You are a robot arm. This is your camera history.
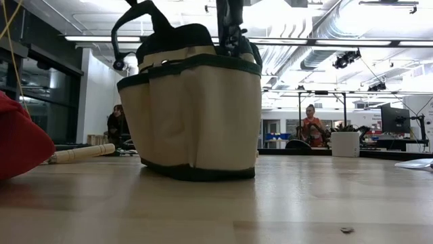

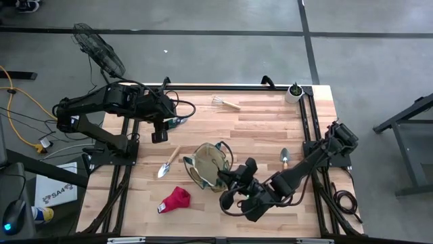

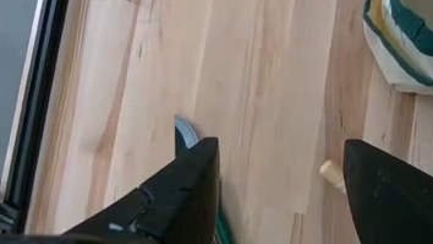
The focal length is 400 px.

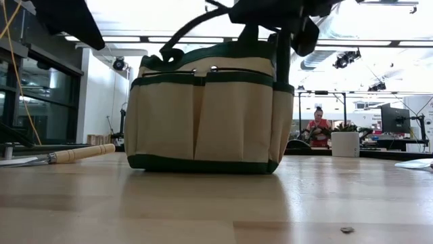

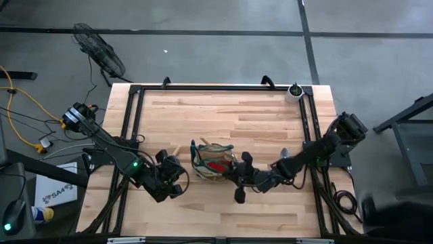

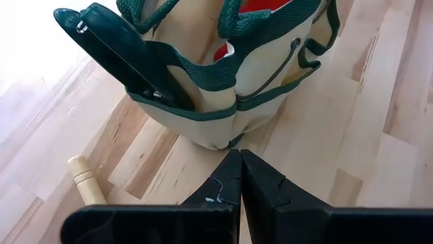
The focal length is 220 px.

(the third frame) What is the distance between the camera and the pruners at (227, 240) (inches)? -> That's 16.2 in.
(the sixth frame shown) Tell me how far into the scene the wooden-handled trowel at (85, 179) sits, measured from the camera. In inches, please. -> It's roughly 8.6 in from the lens.
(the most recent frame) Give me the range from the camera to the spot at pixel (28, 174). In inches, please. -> 9.4 in.
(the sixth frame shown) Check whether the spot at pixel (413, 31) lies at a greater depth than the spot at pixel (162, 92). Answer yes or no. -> Yes
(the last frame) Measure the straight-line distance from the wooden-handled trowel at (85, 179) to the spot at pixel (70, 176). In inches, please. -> Looks like 1.4 in.
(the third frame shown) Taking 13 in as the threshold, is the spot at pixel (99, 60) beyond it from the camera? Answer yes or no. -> Yes
